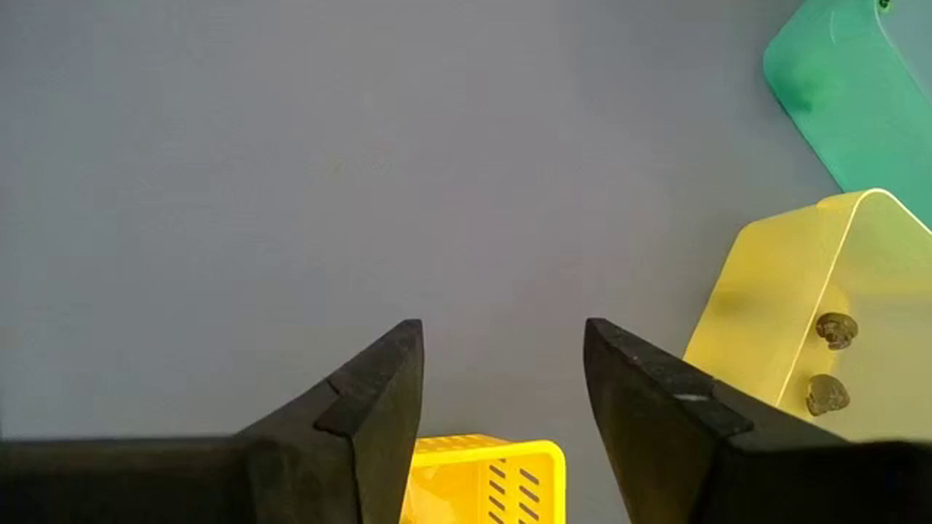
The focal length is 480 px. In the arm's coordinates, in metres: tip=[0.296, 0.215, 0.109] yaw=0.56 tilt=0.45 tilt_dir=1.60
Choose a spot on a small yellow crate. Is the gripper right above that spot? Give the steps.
Small yellow crate: pixel (484, 479)
Where the gripper would land: (428, 305)
Error right in the image ≈ 0.025 m
Error up in the image ≈ -0.082 m
Image right, in the arm's axes = (cos(yaw), sin(yaw)) = (cos(0.56), sin(0.56)) = (0.847, 0.531)
Image up, in the arm's axes = (-sin(yaw), cos(yaw)) = (-0.531, 0.847)
Move = error right · image right + error up · image up = 0.025 · (0.847, 0.531) + (-0.082) · (-0.531, 0.847) = (0.065, -0.056) m
New position = tip + move = (0.296, 0.215) + (0.065, -0.056) = (0.361, 0.159) m
Length of the move = √(0.065² + (-0.056)²) = 0.086 m
Lined up (within 0.02 m)? 0.086 ≥ 0.02, so no
